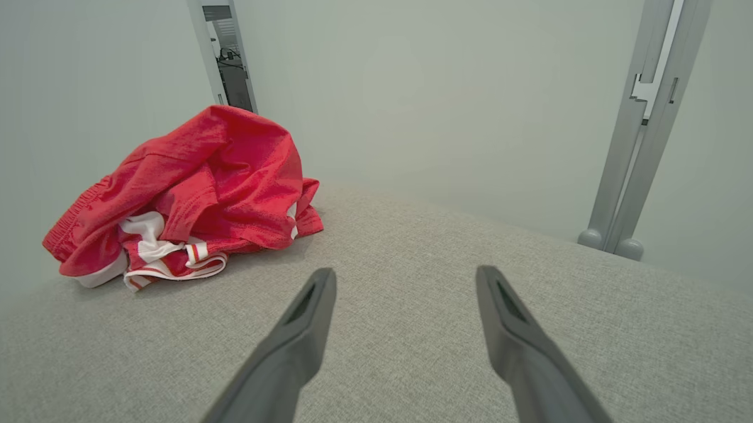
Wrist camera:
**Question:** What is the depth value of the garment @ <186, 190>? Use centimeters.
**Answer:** 31.5 cm.

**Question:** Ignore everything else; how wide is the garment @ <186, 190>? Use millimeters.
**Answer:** 134 mm.

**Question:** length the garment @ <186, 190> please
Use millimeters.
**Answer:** 241 mm.

